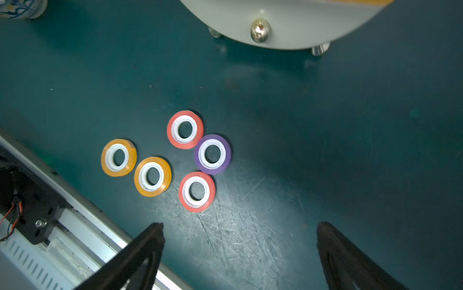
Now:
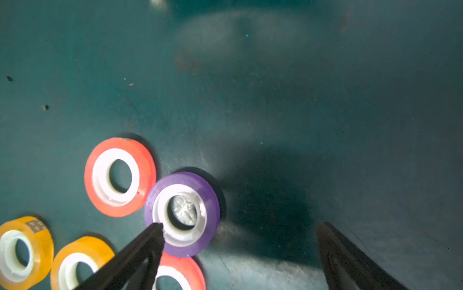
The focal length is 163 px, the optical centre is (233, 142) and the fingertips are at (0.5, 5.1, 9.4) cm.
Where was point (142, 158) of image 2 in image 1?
[200, 123]
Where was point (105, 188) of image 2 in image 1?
[176, 133]
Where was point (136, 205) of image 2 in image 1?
[191, 144]
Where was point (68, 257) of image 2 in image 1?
[147, 163]
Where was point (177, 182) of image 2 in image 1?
[214, 138]
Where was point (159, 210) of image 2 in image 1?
[201, 150]
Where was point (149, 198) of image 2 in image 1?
[198, 143]
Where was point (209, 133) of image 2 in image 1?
[233, 120]
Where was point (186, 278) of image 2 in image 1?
[208, 184]
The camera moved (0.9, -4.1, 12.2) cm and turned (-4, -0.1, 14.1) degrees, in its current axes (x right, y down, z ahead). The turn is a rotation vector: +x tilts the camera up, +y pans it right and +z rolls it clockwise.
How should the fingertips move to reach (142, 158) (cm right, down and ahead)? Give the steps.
Same point in image 1: (200, 123)
Lens distortion: small
With the camera's turn undone = (200, 123) rotated by (4, 0.1, -14.1) degrees = (195, 120)
Disparity in x = 195 - 142 = 53 px
Pixels from centre = 195 - 233 = -38 px
Depth = (focal length × move right - pixels from centre × move ahead) / disparity = (163 × 0.9 - (-38) × 12.2) / 53 = (146.7 - (-463.6)) / 53 = 610.3 / 53 = 11.5 cm
Right of the camera ≈ -6.5 cm
Down from the camera ≈ 1.0 cm
From the fingertips = (right, down, depth) - fingertips = (-6.5, 1.0, 11.5) - (0.5, 5.1, 9.4) = (-7.0, -4.1, 2.1) cm
Between the fingers? no
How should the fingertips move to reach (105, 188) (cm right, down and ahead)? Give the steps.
Same point in image 1: (176, 133)
Lens distortion: small
With the camera's turn undone = (176, 133) rotated by (4, 0.1, -14.1) degrees = (174, 136)
Disparity in x = 174 - 105 = 69 px
Pixels from centre = 174 - 233 = -59 px
Depth = (focal length × move right - pixels from centre × move ahead) / disparity = (163 × 0.9 - (-59) × 12.2) / 69 = (146.7 - (-719.8)) / 69 = 866.5 / 69 = 12.6 cm
Right of the camera ≈ -9.9 cm
Down from the camera ≈ 3.3 cm
From the fingertips = (right, down, depth) - fingertips = (-9.9, 3.3, 12.6) - (0.5, 5.1, 9.4) = (-10.4, -1.8, 3.2) cm
Between the fingers? no
